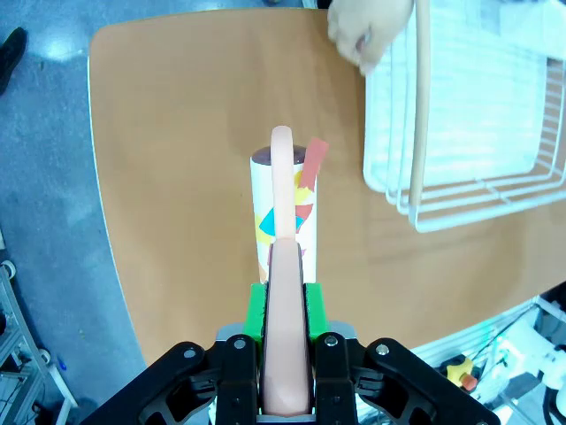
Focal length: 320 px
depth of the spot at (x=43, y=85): 38 inches
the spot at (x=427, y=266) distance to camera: 20 inches
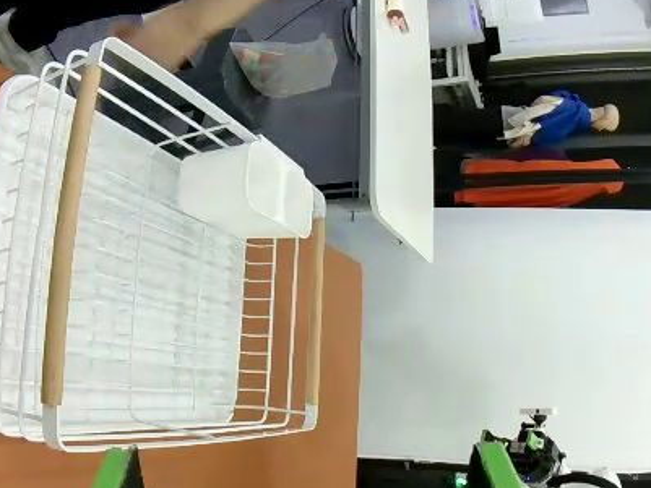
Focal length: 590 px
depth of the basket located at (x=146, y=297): 25 inches
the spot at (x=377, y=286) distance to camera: 77 inches
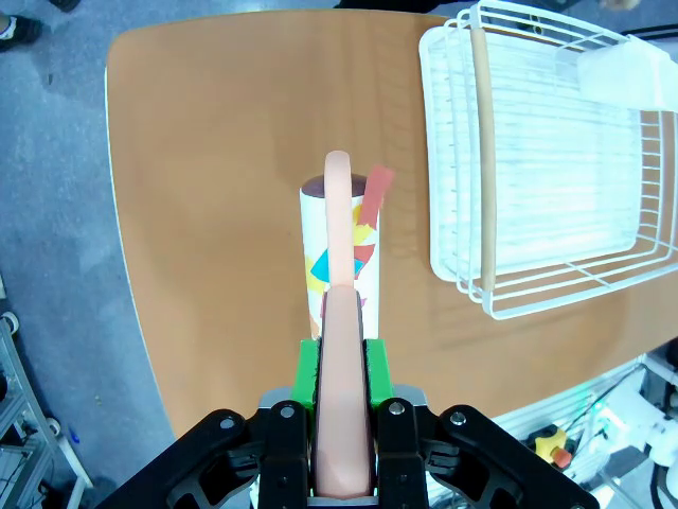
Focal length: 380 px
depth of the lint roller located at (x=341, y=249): 6 inches
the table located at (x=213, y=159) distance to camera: 15 inches
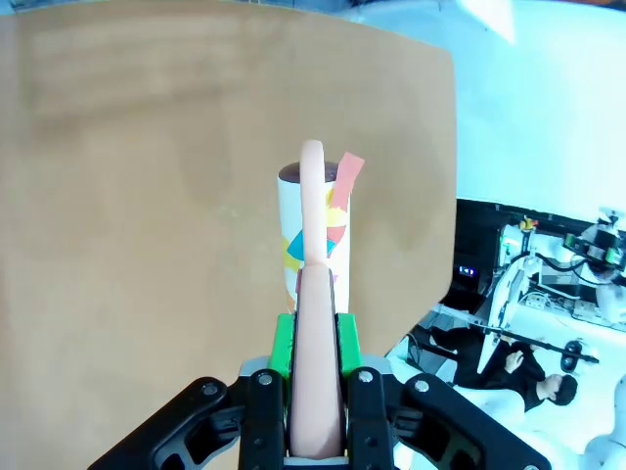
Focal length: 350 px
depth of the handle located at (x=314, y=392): 4 inches
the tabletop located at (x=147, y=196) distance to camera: 11 inches
